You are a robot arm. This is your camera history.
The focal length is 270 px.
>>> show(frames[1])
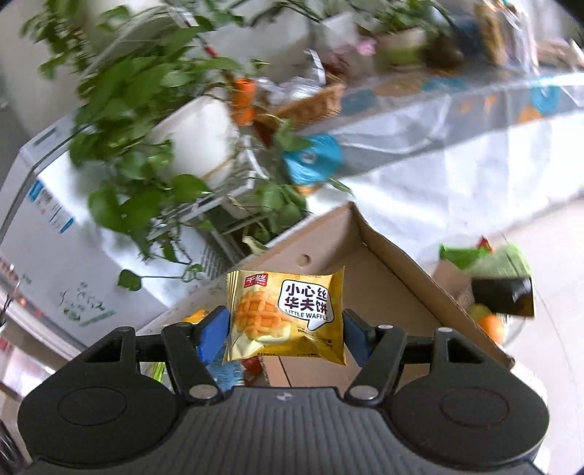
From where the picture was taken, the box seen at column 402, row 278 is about 32 cm away.
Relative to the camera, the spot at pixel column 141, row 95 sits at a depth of 28 cm.
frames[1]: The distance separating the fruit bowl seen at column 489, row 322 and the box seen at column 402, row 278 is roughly 20 cm.
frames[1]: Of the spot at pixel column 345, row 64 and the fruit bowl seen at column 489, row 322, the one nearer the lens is the fruit bowl seen at column 489, row 322.
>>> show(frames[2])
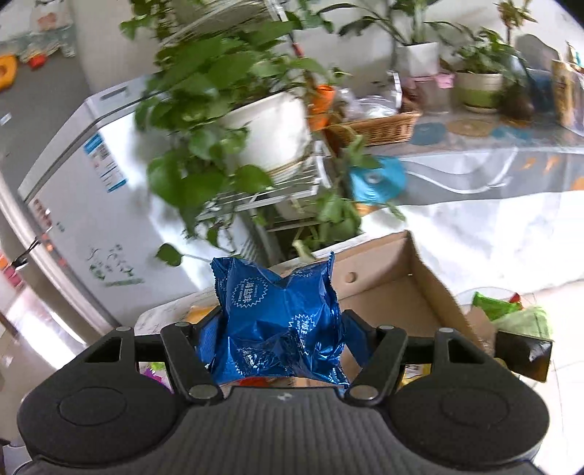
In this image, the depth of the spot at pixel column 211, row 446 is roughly 4 cm.
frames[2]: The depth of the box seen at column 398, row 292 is 36 cm.
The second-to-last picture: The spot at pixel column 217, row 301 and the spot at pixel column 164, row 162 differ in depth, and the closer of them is the spot at pixel column 164, row 162.
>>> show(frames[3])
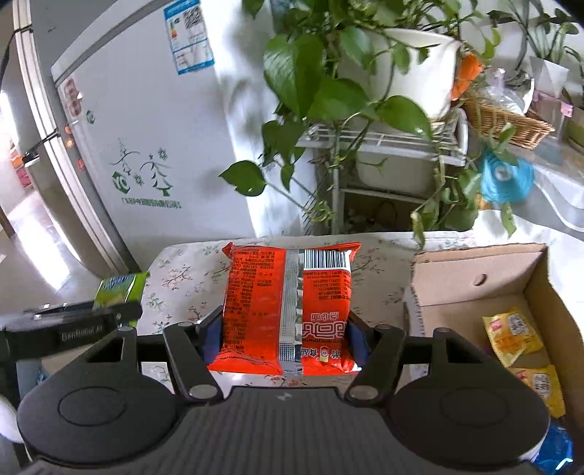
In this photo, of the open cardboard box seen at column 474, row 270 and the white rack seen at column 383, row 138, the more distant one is the white rack.
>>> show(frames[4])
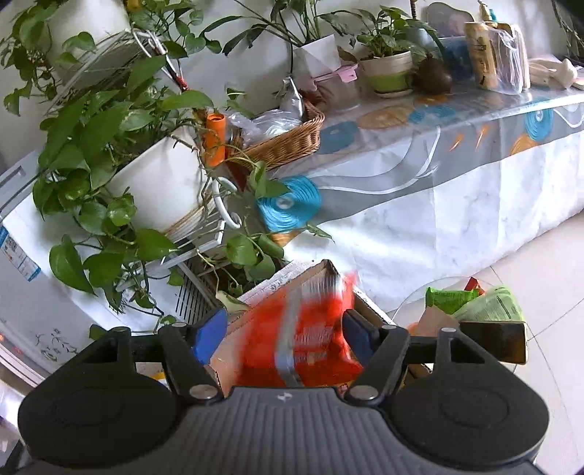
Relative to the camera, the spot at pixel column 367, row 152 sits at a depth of 39 cm.
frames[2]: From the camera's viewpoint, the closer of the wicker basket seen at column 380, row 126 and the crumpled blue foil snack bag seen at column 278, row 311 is the crumpled blue foil snack bag.
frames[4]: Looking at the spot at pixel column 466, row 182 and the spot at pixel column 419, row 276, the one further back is the spot at pixel column 419, row 276.
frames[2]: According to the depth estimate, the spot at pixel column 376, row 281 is 38 cm from the camera.
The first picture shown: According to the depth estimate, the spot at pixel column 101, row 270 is 46 cm from the camera.
